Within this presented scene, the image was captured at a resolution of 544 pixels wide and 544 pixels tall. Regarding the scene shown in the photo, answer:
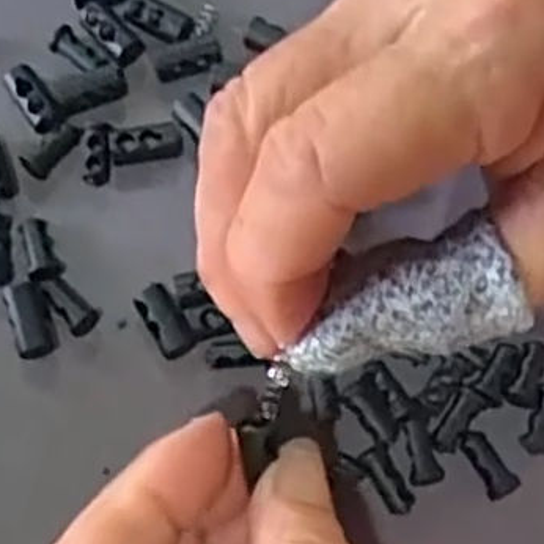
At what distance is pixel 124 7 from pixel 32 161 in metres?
0.05

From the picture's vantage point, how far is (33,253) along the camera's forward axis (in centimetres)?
26.3

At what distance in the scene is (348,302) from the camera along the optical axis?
0.19 m

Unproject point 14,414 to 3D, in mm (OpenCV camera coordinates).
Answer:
(-64, 36, 253)

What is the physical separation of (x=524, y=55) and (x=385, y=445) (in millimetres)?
118

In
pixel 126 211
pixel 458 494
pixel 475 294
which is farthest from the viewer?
pixel 126 211

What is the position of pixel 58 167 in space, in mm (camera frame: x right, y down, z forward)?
(-58, -28, 279)

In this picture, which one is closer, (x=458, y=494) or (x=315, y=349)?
(x=315, y=349)

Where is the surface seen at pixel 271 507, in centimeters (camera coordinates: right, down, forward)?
(0.0, 4.5, 19.2)

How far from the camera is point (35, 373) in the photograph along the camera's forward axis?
0.843ft

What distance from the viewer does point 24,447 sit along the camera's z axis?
0.25 meters

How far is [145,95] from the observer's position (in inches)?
11.36

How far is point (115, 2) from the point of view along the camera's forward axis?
11.52 inches

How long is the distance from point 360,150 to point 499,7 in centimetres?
2.9

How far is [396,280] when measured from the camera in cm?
18.8

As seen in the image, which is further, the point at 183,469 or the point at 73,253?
the point at 73,253

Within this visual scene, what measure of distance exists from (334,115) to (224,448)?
71 millimetres

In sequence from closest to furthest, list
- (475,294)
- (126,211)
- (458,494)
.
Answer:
(475,294) → (458,494) → (126,211)

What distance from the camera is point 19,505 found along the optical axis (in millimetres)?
247

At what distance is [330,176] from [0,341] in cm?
12.4

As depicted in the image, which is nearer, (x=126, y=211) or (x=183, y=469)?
(x=183, y=469)

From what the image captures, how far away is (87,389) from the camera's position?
0.26 metres

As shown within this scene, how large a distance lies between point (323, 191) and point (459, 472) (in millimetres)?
109
